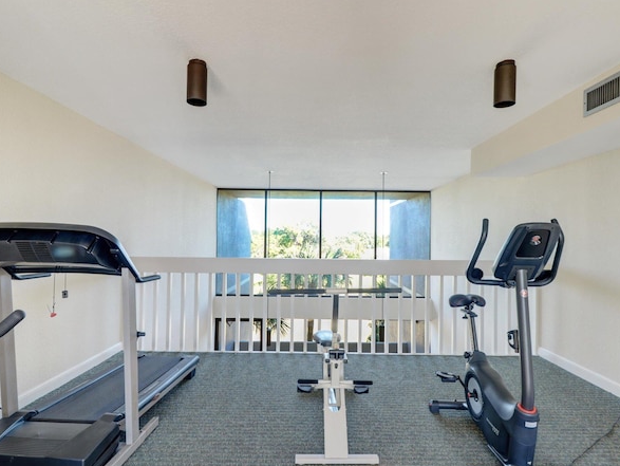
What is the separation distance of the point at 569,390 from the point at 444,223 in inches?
162

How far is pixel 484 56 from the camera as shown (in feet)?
5.75

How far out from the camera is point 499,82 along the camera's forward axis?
173 cm

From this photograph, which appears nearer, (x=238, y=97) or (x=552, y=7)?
(x=552, y=7)

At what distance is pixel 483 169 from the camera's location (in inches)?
132

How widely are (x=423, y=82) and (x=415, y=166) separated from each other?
103 inches

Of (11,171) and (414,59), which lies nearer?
(414,59)

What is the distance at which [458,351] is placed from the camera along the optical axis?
4.80 meters

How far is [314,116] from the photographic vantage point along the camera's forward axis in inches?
107

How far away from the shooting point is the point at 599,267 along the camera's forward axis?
2.57 m

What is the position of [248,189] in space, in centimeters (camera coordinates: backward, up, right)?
(-708, 98, -139)

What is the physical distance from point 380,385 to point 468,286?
148cm

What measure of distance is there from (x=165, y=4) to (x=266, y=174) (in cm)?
394

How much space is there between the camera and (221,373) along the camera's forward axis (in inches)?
109

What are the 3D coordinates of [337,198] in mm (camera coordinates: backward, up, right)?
(-7223, 811, 640)

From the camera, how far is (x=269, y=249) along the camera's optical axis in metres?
7.21

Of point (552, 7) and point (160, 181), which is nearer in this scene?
point (552, 7)

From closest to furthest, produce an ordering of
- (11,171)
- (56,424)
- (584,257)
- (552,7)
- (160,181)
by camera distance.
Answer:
(552,7), (56,424), (11,171), (584,257), (160,181)

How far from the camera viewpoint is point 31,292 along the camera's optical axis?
2.32 meters

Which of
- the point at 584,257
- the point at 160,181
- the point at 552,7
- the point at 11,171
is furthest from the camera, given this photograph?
the point at 160,181

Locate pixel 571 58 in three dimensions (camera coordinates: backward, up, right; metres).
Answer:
(-1.76, 0.99, 1.49)

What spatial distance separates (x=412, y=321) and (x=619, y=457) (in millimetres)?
1690

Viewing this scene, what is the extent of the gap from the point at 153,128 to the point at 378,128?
2.18 metres
